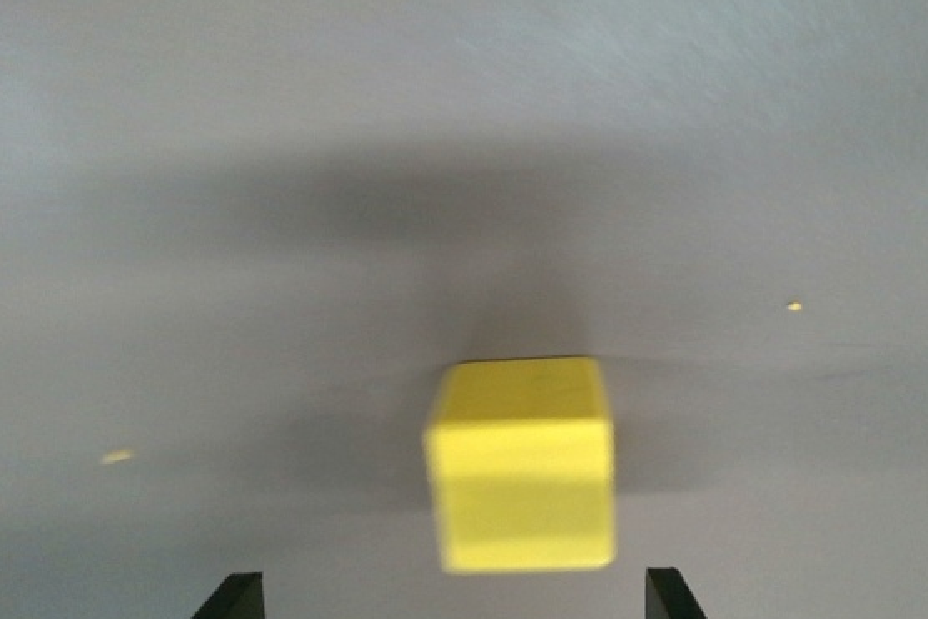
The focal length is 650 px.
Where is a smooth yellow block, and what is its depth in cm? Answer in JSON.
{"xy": [518, 439], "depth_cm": 18.3}
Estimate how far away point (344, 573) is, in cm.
26.2
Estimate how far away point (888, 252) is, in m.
0.204
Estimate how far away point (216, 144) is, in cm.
20.7
